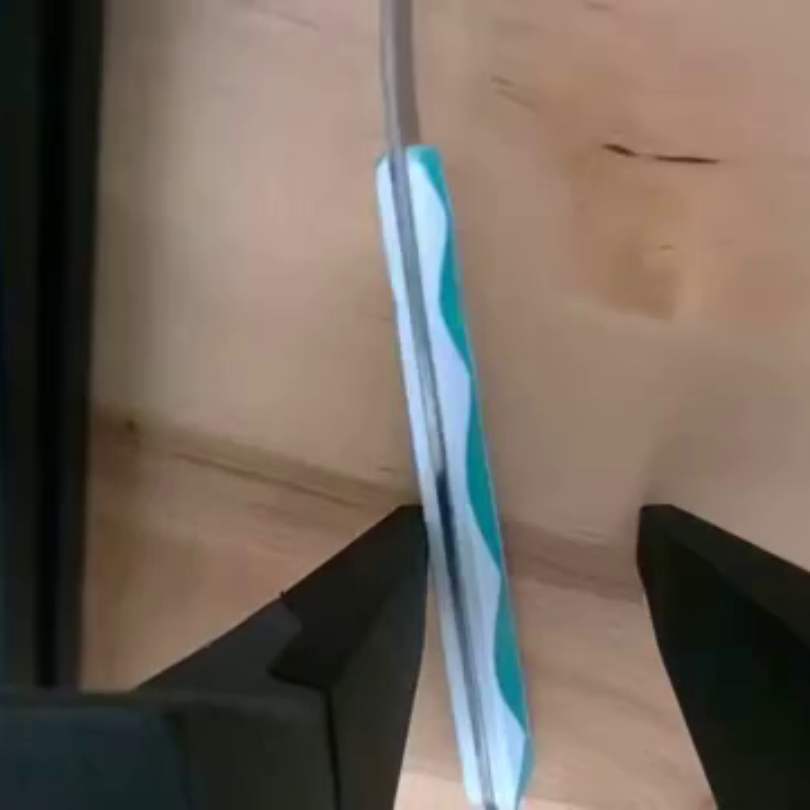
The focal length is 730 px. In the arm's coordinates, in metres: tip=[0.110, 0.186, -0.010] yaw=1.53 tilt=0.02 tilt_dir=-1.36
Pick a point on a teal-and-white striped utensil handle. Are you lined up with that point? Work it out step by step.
Teal-and-white striped utensil handle: at (446, 406)
Where the gripper would land: (536, 538)
Gap right in the image: about -0.013 m
Gap up in the image: about 0.022 m
Image right, in the arm's axes = (cos(yaw), sin(yaw)) = (cos(1.53), sin(1.53)) = (0.041, 0.999)
Image up, in the arm's axes = (-sin(yaw), cos(yaw)) = (-0.999, 0.041)
Move = gap right * image right + gap up * image up = -0.013 * (0.041, 0.999) + 0.022 * (-0.999, 0.041) = (-0.023, -0.012) m
New position = tip + move = (0.110, 0.186) + (-0.023, -0.012) = (0.087, 0.174) m
Distance to move = sqrt((-0.023)^2 + (-0.012)^2) = 0.026 m
Lined up (within 0.02 m)? 0.026 >= 0.02, so no
